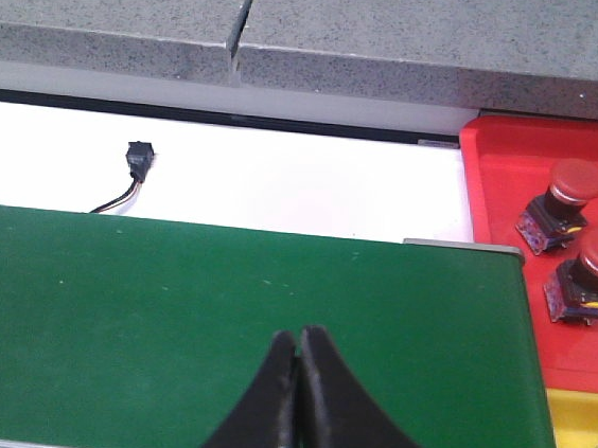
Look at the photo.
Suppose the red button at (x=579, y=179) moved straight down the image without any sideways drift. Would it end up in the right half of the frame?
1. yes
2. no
1
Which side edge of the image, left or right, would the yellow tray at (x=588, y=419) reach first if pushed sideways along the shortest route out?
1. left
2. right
2
